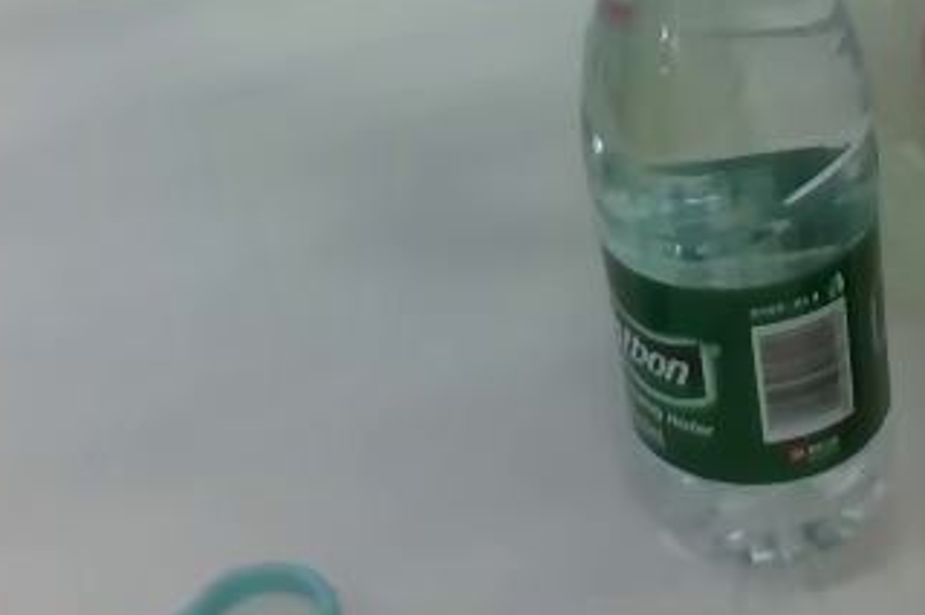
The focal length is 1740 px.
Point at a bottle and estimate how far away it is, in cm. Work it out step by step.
Pixel: (726, 90)
Edges: (592, 181), (873, 143)
Apparent size = √((873 − 592)² + (181 − 143)²) = 284 px
True size ≈ 5.9 cm
Depth = focal length × true size ÷ apparent size = 1740 × 5.9 ÷ 284 = 36.1 cm
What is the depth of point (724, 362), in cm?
37.1
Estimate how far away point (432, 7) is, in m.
0.693
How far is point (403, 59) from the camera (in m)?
0.656
